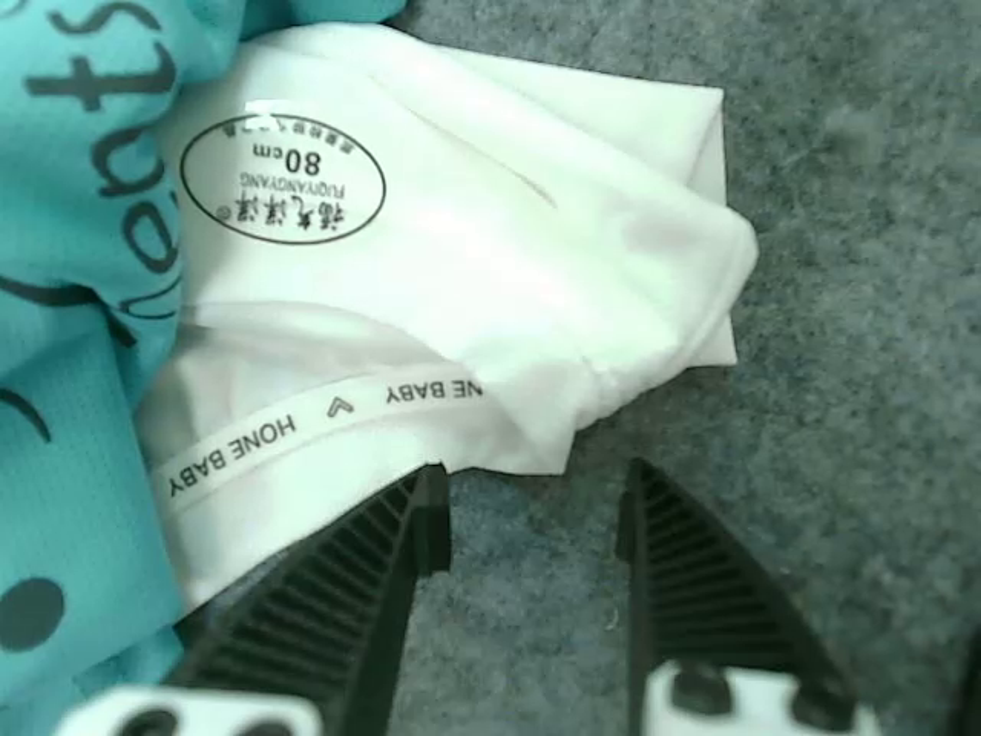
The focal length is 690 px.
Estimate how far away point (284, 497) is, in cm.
13.9
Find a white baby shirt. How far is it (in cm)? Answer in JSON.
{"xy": [460, 292], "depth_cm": 12.1}
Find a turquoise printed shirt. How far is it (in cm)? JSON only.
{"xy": [77, 459], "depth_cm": 11.6}
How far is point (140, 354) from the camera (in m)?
0.125
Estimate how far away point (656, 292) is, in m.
0.117
